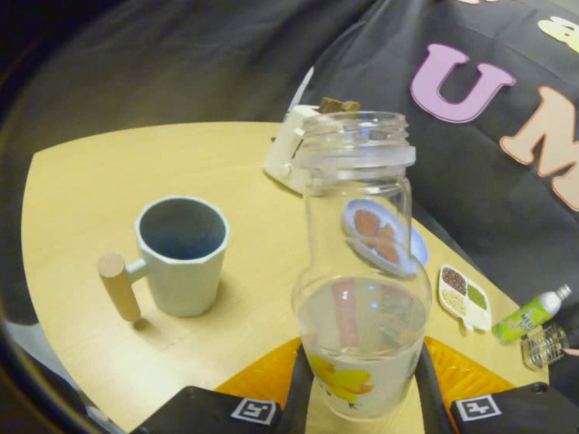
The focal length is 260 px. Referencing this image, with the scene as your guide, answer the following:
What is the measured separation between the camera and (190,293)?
0.673ft

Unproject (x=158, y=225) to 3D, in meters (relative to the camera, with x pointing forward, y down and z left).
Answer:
(0.229, 0.006, 0.132)

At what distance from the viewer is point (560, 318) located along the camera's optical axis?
16.08 inches

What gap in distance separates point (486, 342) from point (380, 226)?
0.45m

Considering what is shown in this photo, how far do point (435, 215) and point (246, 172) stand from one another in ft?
1.99

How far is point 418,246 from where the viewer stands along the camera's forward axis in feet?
1.53

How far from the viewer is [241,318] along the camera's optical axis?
0.26 meters

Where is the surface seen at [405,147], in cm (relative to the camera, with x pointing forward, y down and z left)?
(7.8, -2.8, -3.8)

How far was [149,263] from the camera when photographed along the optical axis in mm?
182

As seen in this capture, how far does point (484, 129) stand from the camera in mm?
544

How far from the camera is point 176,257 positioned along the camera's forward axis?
27.3 centimetres

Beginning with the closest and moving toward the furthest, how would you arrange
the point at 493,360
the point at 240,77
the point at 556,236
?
1. the point at 493,360
2. the point at 556,236
3. the point at 240,77

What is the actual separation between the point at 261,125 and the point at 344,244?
0.78 metres

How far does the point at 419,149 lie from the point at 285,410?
2.747 ft

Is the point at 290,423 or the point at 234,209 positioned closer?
the point at 290,423

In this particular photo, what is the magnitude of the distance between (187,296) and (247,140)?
0.54 metres

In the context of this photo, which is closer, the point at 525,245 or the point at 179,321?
the point at 179,321

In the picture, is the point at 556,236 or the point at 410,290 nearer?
the point at 410,290

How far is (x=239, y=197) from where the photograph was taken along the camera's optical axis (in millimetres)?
455

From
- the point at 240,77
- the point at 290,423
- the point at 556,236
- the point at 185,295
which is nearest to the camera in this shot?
the point at 290,423

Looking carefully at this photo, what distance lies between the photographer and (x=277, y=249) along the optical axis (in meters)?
0.38

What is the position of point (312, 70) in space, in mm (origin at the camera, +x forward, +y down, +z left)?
(880, -682, -40)

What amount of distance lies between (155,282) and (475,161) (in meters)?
0.81
